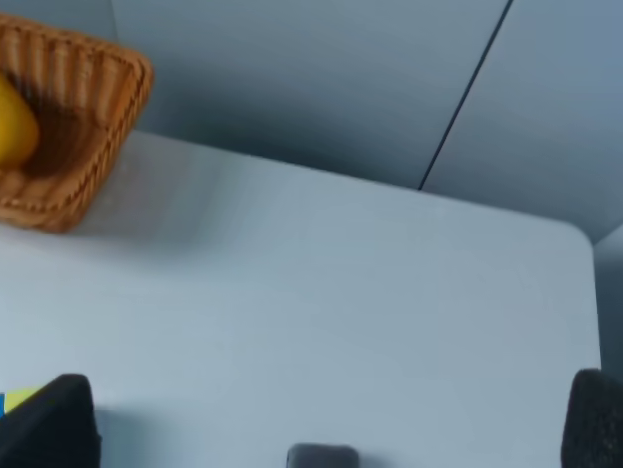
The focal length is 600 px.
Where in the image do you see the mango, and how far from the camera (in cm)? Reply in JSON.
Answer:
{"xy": [10, 123], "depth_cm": 52.5}

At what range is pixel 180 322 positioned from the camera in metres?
0.524

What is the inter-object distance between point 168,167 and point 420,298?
0.919 feet

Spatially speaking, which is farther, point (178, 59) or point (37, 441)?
point (178, 59)

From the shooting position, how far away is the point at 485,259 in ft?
1.974

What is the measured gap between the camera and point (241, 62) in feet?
2.213

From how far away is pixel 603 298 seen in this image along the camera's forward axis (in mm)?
733

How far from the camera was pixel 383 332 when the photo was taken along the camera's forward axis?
54.6 cm

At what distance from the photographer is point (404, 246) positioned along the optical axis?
1.955 ft

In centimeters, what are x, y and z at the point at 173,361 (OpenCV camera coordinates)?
(-11.6, 10.7, 50.6)

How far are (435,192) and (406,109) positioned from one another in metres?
0.149

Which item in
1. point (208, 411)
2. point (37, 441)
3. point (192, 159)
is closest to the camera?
point (37, 441)

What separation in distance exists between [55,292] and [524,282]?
0.436 m

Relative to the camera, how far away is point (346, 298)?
0.558 metres

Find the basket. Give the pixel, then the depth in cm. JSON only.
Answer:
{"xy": [92, 105], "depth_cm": 60.0}

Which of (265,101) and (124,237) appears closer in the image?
(124,237)

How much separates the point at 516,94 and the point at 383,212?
6.94 inches

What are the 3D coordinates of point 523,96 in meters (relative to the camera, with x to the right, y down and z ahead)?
(0.212, -0.137, 0.609)

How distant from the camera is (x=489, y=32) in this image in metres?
0.562

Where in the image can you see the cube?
[6,401]
